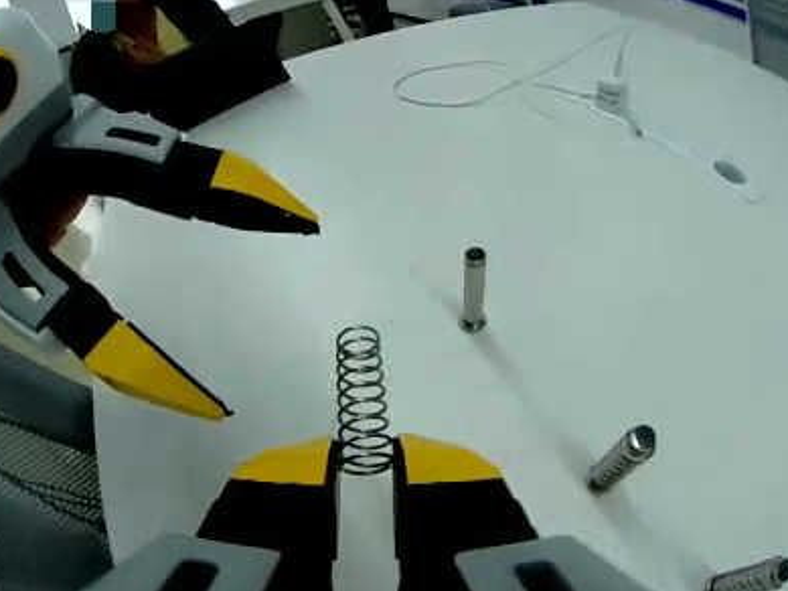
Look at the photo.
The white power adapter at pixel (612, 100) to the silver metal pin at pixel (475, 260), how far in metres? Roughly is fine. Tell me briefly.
Somewhere around 0.34 m.

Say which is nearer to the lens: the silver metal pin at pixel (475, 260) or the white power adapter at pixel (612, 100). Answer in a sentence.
The closer one is the silver metal pin.

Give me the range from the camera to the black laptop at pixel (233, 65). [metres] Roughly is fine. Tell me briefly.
Around 0.57 m.

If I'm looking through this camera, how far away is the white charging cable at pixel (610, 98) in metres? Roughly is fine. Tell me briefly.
Roughly 0.42 m.

